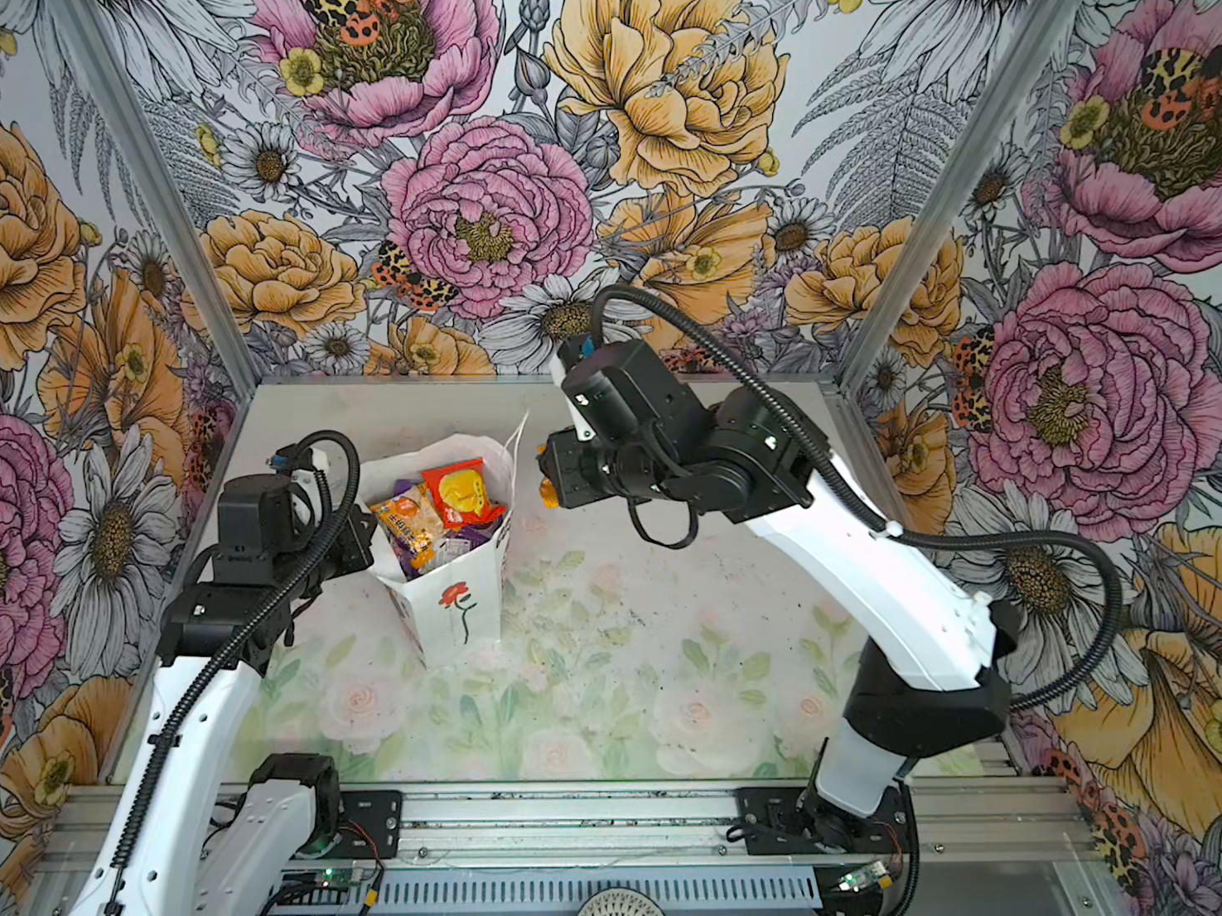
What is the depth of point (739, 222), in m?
1.021
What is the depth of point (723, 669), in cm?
88.1
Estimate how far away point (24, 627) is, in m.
0.704
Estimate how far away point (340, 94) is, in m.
0.863
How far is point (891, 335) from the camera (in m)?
1.155
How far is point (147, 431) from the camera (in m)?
0.930
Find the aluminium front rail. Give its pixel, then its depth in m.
(378, 844), 0.733 m
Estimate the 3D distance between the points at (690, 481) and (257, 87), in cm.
82.1
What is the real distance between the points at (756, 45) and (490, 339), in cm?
61.4
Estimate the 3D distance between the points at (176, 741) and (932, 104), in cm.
115.3
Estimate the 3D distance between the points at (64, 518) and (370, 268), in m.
0.578
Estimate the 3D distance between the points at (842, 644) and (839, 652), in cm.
1.3
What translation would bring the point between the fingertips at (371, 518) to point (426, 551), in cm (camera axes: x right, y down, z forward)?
6.3, 4.1, 1.4
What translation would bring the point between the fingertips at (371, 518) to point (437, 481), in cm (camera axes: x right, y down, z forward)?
7.3, -4.2, 3.5
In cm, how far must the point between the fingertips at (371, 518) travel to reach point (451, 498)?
9.9
